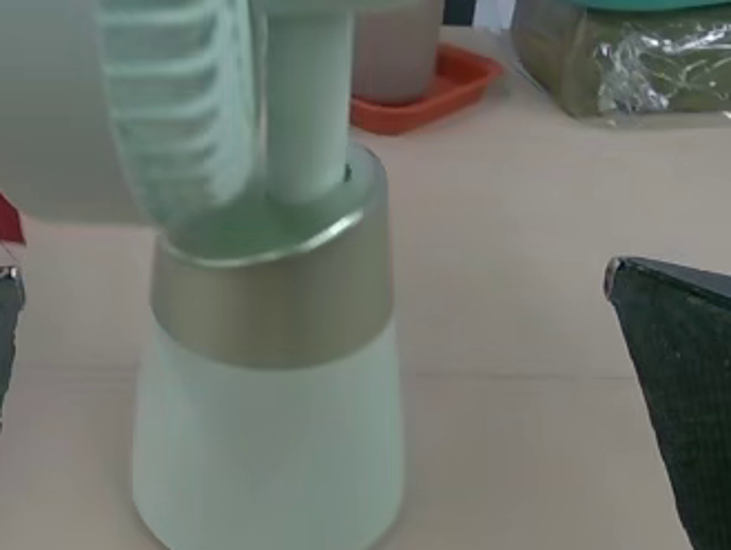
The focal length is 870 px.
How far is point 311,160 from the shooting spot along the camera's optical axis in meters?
0.180

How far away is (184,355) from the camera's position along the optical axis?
7.77 inches

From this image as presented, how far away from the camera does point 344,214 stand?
0.189 meters

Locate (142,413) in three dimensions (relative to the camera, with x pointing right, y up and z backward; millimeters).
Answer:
(-57, -35, -221)

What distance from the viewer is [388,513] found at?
23.8 centimetres

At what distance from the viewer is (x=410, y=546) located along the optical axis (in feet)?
0.770

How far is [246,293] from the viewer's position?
0.613 feet

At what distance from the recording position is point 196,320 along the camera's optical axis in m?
0.191

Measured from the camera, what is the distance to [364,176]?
0.198 meters

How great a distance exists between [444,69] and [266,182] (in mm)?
375

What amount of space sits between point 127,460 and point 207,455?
50 mm

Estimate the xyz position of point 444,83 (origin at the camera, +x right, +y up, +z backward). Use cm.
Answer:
(4.6, 11.5, -52.3)

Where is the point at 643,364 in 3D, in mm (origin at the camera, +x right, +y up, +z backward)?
(31, -10, -101)

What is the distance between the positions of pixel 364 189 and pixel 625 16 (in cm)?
32.7

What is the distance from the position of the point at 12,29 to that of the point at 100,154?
2.2 centimetres

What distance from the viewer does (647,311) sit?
98mm

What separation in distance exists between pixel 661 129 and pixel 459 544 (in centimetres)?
33.3

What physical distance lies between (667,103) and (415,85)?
137 millimetres
